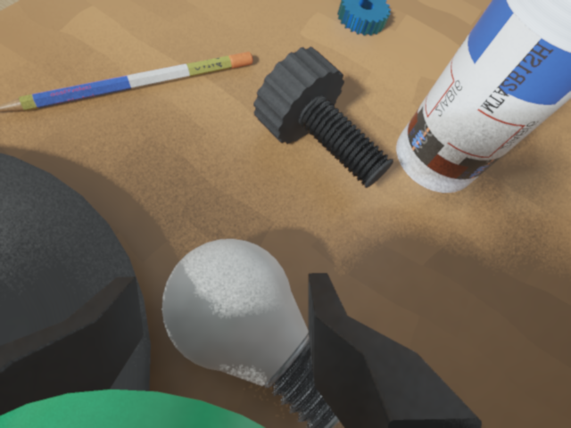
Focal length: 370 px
> Is the distance from the camera to the pencil at (x=126, y=83) greater than the distance to the bulb at (x=244, y=323)?
yes
> Find the depth of pixel (x=485, y=309). (Unit: cm) Roughly is fine.
19 centimetres
> Estimate the camera's range to pixel (x=338, y=129). (Unit: cm) Roughly is fine.
18 centimetres
